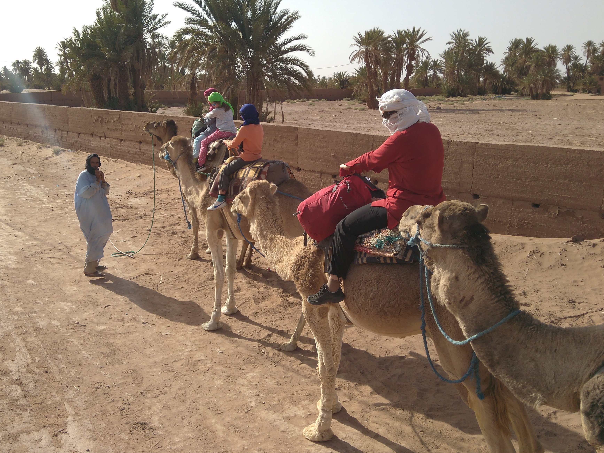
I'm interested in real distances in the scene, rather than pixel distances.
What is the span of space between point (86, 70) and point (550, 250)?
2494 cm

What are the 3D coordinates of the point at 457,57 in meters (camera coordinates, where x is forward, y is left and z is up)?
(54.26, -16.83, 18.35)

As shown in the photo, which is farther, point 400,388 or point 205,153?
point 205,153

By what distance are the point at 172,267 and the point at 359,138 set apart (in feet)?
14.2

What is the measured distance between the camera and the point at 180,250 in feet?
32.1

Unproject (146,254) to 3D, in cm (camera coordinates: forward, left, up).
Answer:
(956, 305, -54)

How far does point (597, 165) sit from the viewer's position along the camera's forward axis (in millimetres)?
7446

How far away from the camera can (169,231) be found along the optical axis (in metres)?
10.8

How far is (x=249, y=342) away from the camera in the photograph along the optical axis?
21.0 feet

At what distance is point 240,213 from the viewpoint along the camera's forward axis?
5297mm

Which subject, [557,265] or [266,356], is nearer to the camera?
[266,356]

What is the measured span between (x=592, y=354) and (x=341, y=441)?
2.58 meters

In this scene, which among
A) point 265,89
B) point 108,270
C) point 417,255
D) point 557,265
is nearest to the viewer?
point 417,255

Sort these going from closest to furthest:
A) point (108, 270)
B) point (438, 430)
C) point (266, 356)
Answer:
point (438, 430), point (266, 356), point (108, 270)

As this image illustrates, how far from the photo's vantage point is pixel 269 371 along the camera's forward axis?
5.72 metres

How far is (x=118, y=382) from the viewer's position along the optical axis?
5303 millimetres

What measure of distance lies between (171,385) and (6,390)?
167 centimetres

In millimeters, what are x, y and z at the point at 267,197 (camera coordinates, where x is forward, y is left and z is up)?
(4915, 343, 284)

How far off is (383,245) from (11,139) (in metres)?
22.0

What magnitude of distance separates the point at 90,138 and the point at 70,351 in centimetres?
1359

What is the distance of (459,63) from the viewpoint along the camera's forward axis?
54.2 metres

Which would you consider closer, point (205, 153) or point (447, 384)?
point (447, 384)

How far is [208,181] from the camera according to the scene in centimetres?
722
